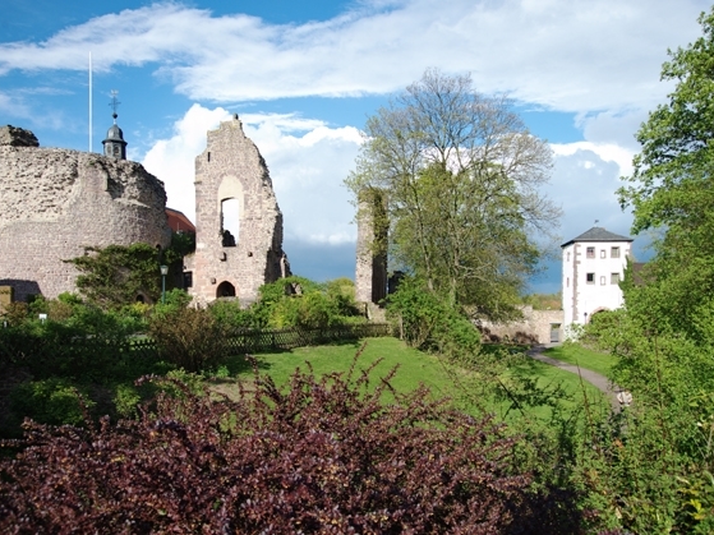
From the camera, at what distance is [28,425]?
3927mm

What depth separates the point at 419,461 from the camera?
378 cm

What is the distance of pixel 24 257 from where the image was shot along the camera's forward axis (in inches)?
1042

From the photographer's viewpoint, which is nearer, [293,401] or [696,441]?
[293,401]

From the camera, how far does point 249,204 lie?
29.7 metres

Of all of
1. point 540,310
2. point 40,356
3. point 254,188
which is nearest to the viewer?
point 40,356

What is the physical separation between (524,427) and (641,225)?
1306 centimetres

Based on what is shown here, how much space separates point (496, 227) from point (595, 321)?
878 centimetres

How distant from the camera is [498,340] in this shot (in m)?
38.6

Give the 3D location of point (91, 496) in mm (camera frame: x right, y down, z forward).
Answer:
(-1405, 1209, 3134)

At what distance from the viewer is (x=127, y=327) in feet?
48.0

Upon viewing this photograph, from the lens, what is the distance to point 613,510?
4.72 metres

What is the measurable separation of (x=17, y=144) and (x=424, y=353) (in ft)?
67.6

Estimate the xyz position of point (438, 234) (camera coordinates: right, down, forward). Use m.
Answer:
(3.41, -1.39, 24.76)

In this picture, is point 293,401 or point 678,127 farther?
point 678,127

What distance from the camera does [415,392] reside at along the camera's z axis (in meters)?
5.19

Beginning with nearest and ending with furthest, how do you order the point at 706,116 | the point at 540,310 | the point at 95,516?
the point at 95,516 → the point at 706,116 → the point at 540,310

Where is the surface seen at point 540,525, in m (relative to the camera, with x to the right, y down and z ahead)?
(1.30, 1.82, 4.20)

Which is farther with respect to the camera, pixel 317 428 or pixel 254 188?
pixel 254 188

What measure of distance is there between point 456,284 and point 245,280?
1073 cm

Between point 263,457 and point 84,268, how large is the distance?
26.1 meters

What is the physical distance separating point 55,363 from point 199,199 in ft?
61.7

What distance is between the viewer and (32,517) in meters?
2.95
